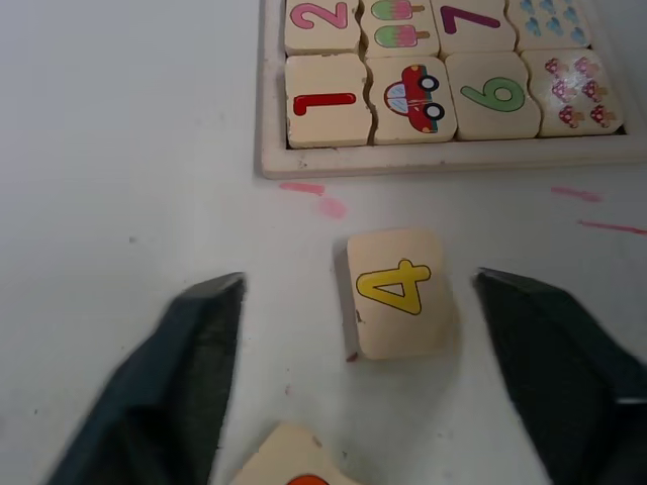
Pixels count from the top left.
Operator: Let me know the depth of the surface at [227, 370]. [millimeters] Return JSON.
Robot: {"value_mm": 82}
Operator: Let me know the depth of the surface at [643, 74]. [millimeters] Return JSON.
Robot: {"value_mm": 142}
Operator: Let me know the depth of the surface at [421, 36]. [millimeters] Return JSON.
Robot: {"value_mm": 145}
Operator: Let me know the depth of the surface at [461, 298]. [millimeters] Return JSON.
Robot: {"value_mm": 113}
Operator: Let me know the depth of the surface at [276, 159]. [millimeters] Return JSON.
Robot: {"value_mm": 128}
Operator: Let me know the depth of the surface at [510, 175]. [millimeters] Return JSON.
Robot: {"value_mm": 127}
